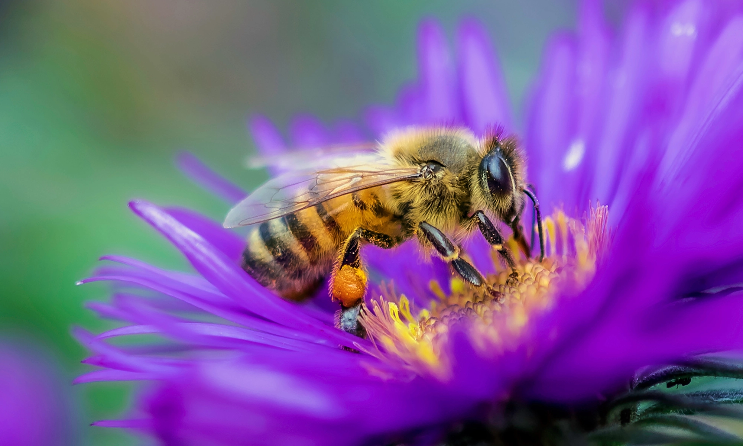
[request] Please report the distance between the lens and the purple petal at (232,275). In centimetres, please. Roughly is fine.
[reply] 5 cm
